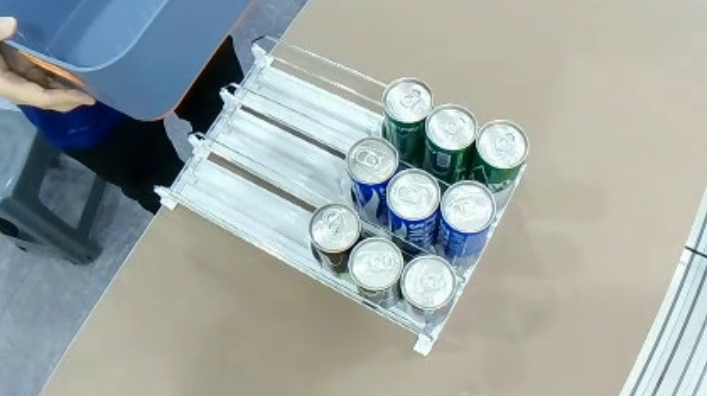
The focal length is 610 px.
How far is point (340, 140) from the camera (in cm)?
74.3
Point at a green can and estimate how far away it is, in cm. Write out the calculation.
Location: (449, 125)
Edge pixels: (426, 143), (473, 146)
Span in pixels = √((473 - 426)² + (146 - 143)²) = 47 px
Actual span ≈ 4.6 cm
Depth = focal length × actual span / span in pixels = 610 × 4.6 / 47 = 59.7 cm
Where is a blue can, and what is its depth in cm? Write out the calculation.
Location: (412, 189)
Edge pixels: (388, 210), (437, 210)
Span in pixels = 437 - 388 = 49 px
Actual span ≈ 4.6 cm
Depth = focal length × actual span / span in pixels = 610 × 4.6 / 49 = 57.3 cm
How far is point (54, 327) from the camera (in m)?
1.72
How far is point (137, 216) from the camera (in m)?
1.76
